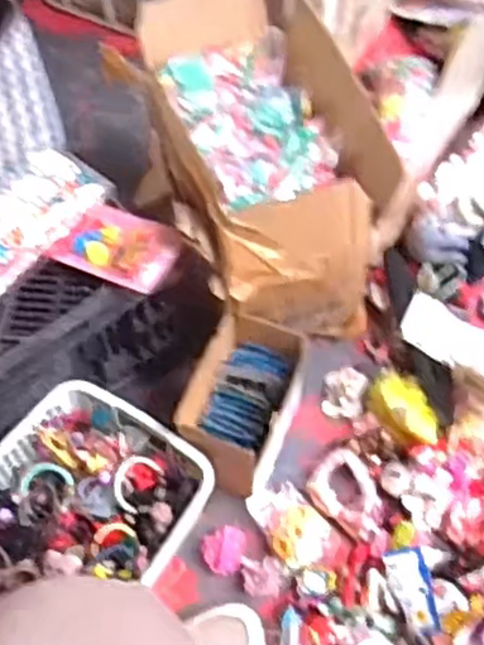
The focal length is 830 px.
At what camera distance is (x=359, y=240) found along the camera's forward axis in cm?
80.0

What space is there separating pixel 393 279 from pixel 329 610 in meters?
0.38

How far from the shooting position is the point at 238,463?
86.3cm

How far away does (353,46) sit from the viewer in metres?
1.20

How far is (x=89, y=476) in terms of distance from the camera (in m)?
0.81

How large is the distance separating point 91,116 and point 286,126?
436mm

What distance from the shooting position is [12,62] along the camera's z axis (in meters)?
0.72

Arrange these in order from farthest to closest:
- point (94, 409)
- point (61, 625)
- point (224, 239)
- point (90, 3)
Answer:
point (90, 3) > point (94, 409) > point (224, 239) > point (61, 625)

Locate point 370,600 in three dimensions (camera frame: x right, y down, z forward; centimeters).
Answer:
(12.3, 26.7, 79.5)

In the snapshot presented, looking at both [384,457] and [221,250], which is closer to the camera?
[221,250]

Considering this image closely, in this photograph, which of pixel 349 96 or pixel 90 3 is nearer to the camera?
pixel 349 96

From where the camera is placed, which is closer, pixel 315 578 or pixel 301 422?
pixel 315 578

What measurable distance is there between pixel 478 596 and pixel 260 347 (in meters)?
0.32

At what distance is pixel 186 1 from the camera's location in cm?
90.8

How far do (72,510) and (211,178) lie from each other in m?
0.34

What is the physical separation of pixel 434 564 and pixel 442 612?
0.157 feet

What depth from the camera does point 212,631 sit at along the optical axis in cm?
74.7

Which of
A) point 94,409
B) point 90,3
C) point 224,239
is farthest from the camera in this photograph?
point 90,3

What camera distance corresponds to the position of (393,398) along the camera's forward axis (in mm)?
879

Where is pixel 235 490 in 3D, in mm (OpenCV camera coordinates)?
(-7, 174, 856)

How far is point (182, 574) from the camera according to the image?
2.698 ft

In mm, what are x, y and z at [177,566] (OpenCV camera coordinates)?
(-65, 245, 826)

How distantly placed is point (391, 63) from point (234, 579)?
2.472 ft
